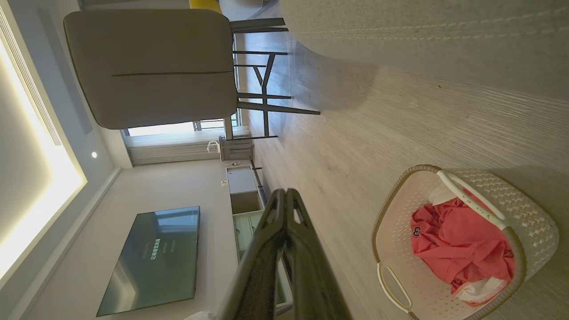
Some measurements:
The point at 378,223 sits 0.485 metres from the camera.
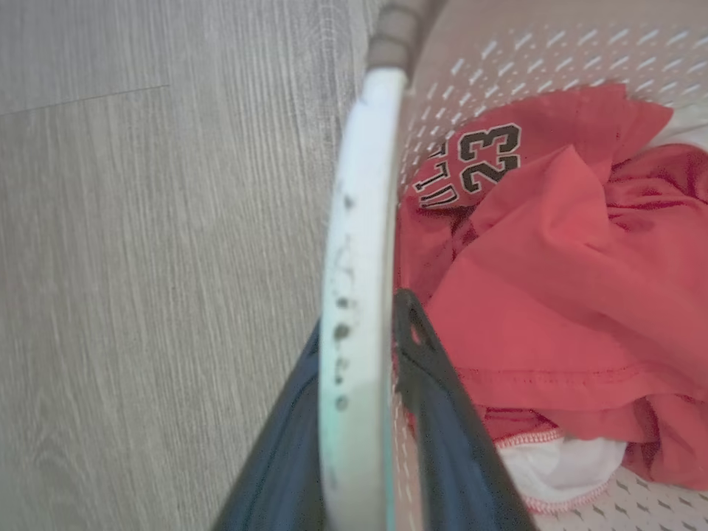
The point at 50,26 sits 0.240 metres from the camera.
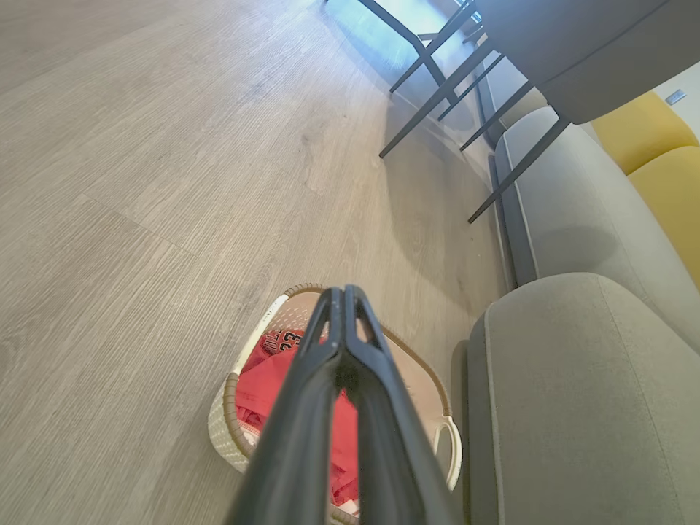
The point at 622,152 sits 1.754 metres from the camera.
